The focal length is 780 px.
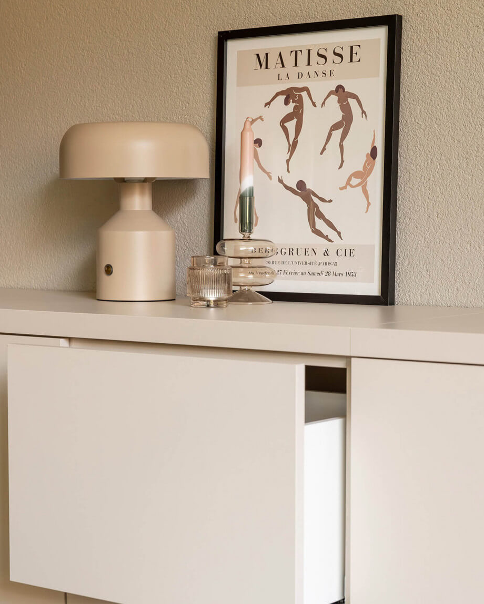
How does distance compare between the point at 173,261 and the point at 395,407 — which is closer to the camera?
the point at 395,407

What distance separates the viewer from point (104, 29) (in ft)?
4.43

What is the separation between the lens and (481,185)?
108 centimetres

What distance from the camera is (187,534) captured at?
0.83m

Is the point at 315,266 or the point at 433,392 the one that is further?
the point at 315,266

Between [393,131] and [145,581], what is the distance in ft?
2.24

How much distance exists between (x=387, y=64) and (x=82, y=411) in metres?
0.65

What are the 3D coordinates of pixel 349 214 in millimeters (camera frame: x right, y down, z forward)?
(158, -129, 1147)

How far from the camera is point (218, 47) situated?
4.07ft

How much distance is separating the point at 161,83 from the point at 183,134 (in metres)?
0.23

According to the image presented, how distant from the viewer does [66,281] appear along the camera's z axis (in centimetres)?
140

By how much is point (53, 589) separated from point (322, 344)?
44 cm

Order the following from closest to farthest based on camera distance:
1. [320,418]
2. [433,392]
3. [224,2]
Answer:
[433,392]
[320,418]
[224,2]

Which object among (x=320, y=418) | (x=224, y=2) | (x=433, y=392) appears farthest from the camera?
(x=224, y=2)

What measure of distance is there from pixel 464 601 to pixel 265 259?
58 centimetres

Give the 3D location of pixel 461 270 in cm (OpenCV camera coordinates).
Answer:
(31, -4, 110)

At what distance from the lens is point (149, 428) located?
0.86 meters

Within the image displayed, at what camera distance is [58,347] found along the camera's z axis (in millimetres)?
910

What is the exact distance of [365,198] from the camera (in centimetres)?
114

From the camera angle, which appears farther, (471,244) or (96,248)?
(96,248)

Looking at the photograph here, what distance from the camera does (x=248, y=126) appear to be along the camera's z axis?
108 centimetres

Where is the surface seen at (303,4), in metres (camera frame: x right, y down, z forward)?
(0.09, -0.45, 1.19)

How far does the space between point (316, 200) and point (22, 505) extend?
60cm
